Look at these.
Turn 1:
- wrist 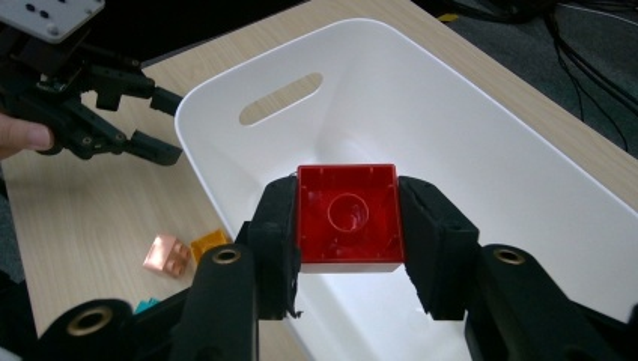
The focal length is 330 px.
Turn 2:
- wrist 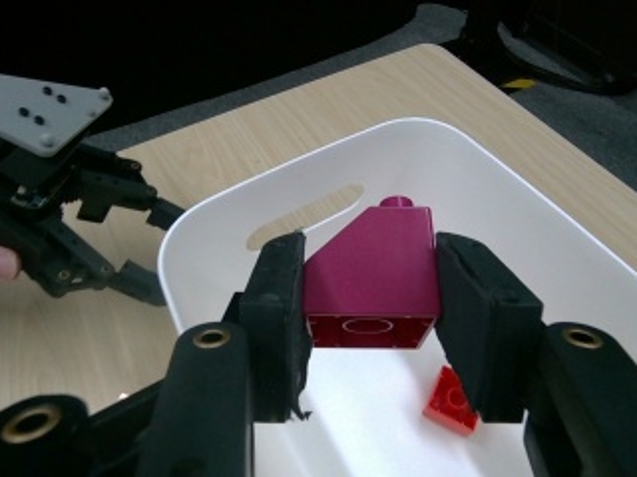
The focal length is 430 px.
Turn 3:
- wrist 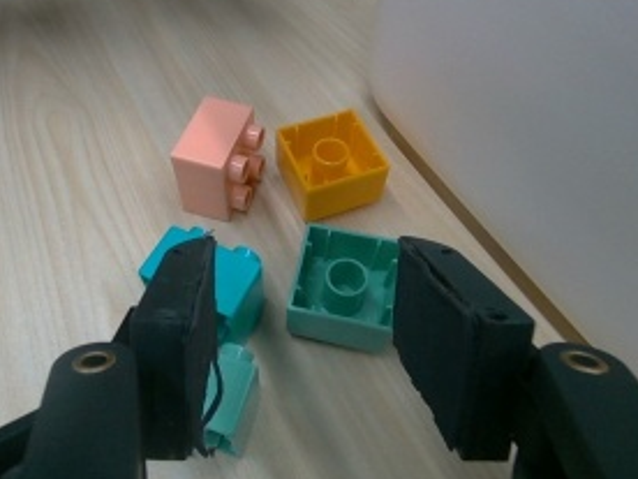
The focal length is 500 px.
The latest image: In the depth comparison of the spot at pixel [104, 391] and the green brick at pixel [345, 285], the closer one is the spot at pixel [104, 391].
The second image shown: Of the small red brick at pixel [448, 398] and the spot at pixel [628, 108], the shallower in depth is the small red brick at pixel [448, 398].
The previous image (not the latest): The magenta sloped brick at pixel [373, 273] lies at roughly 10cm from the camera.
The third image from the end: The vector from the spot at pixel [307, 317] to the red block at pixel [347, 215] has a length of 22cm.
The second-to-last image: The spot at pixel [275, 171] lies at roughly 23cm from the camera.
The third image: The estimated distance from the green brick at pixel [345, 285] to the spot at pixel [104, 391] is 11cm.
